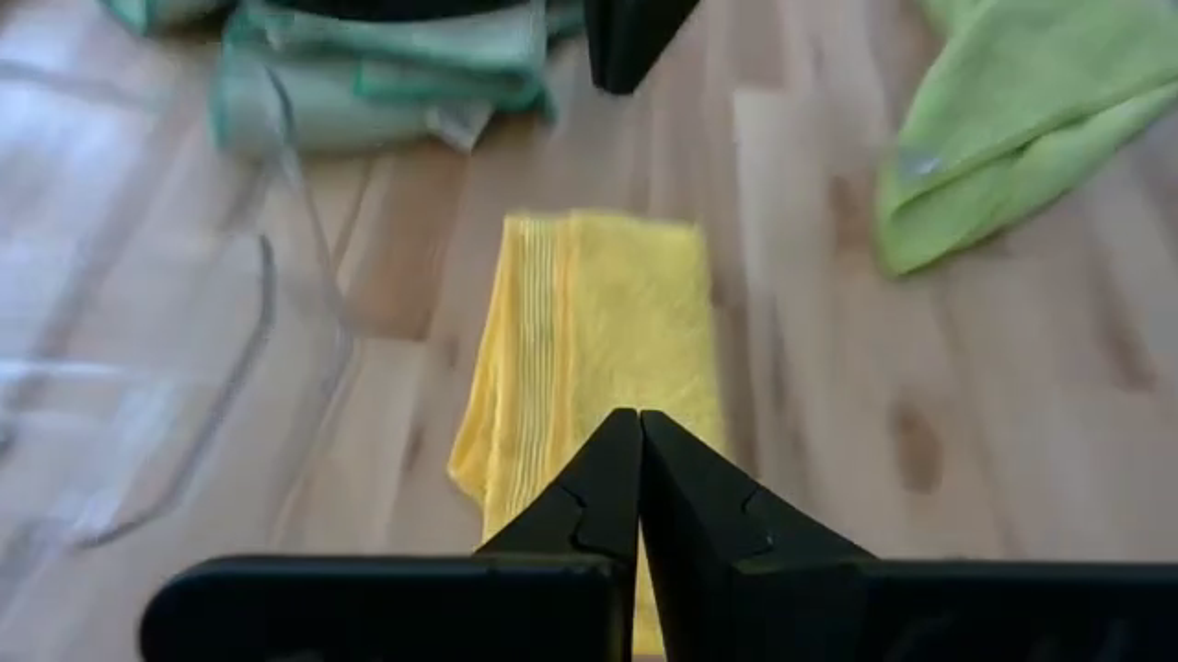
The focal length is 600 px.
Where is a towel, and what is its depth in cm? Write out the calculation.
Location: (599, 341)
Endpoints: (474, 379), (712, 356)
Span in pixels = sqrt((712 - 474)^2 + (379 - 356)^2) = 239 px
True span: about 9.4 cm
Depth = focal length * true span / span in pixels = 600 * 9.4 / 239 = 23.6 cm
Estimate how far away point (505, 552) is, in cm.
5.8
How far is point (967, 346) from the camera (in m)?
0.26
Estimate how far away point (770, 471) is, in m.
0.22
